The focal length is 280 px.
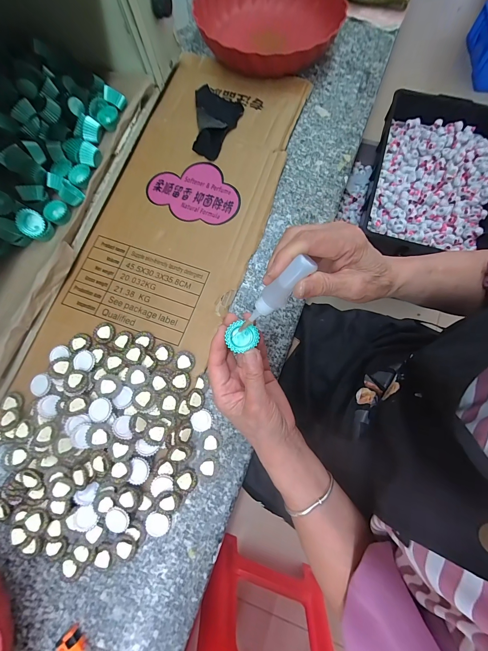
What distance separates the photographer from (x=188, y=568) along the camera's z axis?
0.322 metres

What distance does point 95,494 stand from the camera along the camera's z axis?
331mm

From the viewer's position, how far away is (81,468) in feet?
1.066

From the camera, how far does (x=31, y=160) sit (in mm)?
384

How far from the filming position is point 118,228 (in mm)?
421

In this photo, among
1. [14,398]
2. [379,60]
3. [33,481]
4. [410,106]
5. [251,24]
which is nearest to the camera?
[33,481]

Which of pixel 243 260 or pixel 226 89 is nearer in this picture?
pixel 243 260

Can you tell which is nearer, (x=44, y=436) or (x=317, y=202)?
(x=44, y=436)

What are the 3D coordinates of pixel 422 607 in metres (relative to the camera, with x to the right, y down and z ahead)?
(0.120, 0.189, 0.190)

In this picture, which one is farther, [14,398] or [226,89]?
[226,89]

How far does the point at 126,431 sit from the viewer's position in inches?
12.47

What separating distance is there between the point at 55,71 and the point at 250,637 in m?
1.453

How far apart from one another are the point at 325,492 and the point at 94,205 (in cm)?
47.1

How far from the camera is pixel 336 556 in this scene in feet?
0.891

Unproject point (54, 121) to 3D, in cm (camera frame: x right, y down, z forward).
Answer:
(-27.5, -29.6, 41.1)

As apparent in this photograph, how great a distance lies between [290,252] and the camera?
0.223 m

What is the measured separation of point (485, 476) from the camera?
0.169m

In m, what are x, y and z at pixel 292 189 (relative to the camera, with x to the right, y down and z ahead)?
(0.074, -0.209, 0.435)

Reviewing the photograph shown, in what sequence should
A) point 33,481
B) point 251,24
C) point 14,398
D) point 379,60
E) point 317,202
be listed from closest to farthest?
point 33,481, point 14,398, point 317,202, point 379,60, point 251,24

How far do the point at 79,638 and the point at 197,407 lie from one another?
10.46 inches

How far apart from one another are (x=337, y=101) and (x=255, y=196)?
23.2 cm

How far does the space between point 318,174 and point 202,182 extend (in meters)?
0.180

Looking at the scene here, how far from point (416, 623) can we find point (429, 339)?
13.85 inches
